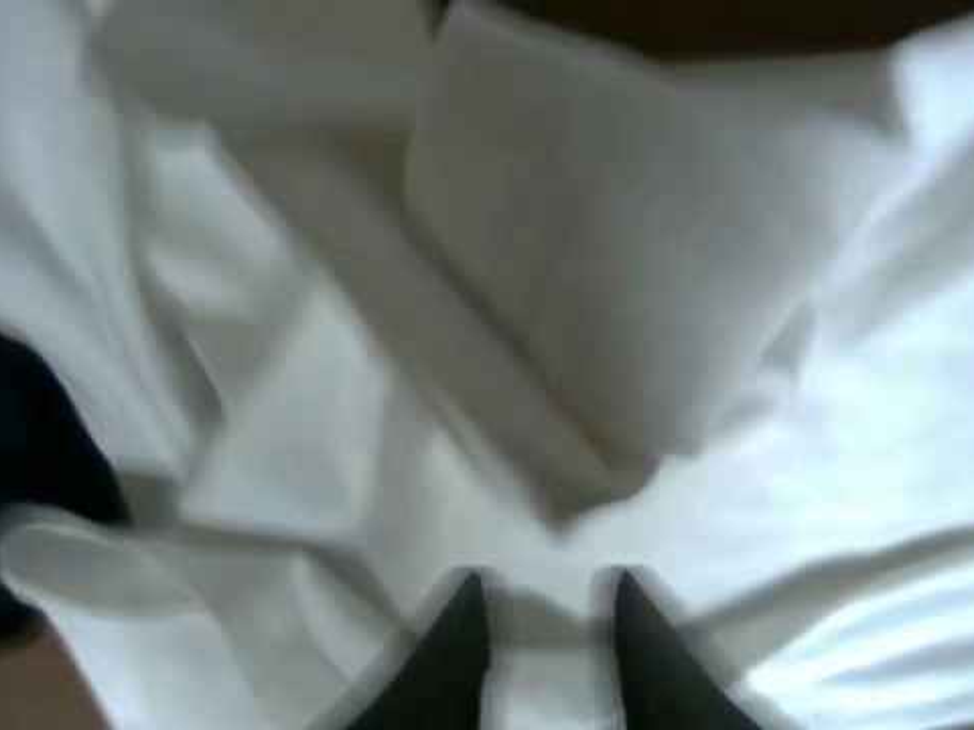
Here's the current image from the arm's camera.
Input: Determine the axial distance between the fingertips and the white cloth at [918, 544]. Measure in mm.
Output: 94
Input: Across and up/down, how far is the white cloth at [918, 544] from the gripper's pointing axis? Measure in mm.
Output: 120 right, 73 down
